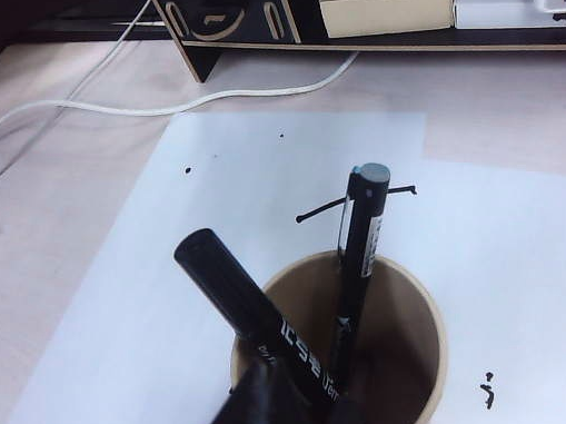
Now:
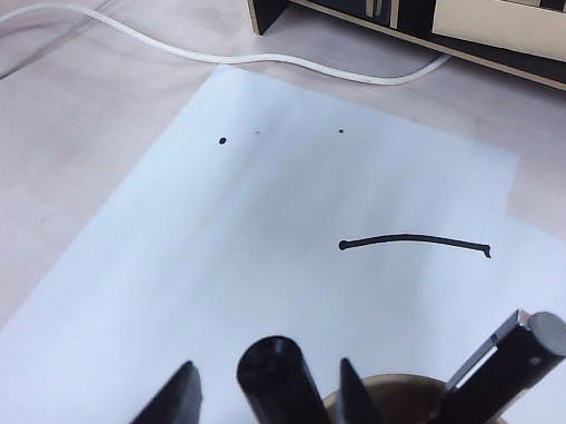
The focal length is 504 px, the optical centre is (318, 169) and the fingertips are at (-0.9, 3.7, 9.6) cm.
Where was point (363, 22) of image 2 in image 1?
[273, 46]
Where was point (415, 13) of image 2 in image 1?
[315, 28]
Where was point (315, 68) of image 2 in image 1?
[251, 94]
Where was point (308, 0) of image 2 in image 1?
[225, 41]
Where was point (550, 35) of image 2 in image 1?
[415, 11]
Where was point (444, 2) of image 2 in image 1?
[327, 11]
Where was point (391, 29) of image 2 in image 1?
[297, 44]
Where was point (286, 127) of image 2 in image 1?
[237, 145]
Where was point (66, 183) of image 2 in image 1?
[68, 238]
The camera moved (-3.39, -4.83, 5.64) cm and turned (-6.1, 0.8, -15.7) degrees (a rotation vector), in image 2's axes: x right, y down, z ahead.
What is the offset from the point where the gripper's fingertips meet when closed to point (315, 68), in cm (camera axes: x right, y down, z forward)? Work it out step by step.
Match in image 1: (251, 94)
Lens distortion: small
Without the rotation = (251, 94) rotated by (6.1, -0.8, 15.7) degrees = (273, 22)
Parallax in y = 22 - 68 = -46 px
Pixels from centre = 22 - 169 = -147 px
Depth = (focal length · move down - pixels from centre · move ahead) / parallax = (504 · (-4.83) - (-147) · 5.64) / (-46) = (-2434.32 - (-829.08)) / (-46) = -1605.24 / (-46) = 34.9 cm
Right of the camera = (x - centre x) · depth / focal length = (315 - 318) · 34.9 / 504 = -0.2 cm
Down from the camera = (y - centre y) · depth / focal length = (68 - 169) · 34.9 / 504 = -7.0 cm
Offset = (right, down, depth) - fingertips = (-0.2, -7.0, 34.9) - (-0.9, 3.7, 9.6) = (0.7, -10.7, 25.3) cm
Is that point where the fingertips would close? no
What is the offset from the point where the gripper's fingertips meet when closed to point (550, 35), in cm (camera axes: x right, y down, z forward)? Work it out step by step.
Match in image 1: (415, 11)
Lens distortion: small
Without the rotation = (415, 11) rotated by (6.1, -0.8, 15.7) degrees = (459, -16)
Parallax in x = 459 - 550 = -91 px
Pixels from centre = 459 - 318 = 141 px
Depth = (focal length · move right - pixels from centre · move ahead) / parallax = (504 · (-3.39) - 141 · 5.64) / (-91) = (-1708.56 - 795.24) / (-91) = -2503.8 / (-91) = 27.5 cm
Right of the camera = (x - centre x) · depth / focal length = (550 - 318) · 27.5 / 504 = 12.7 cm
Down from the camera = (y - centre y) · depth / focal length = (35 - 169) · 27.5 / 504 = -7.3 cm
Offset = (right, down, depth) - fingertips = (12.7, -7.3, 27.5) - (-0.9, 3.7, 9.6) = (13.6, -11.0, 17.9) cm
Is that point where the fingertips would close? no
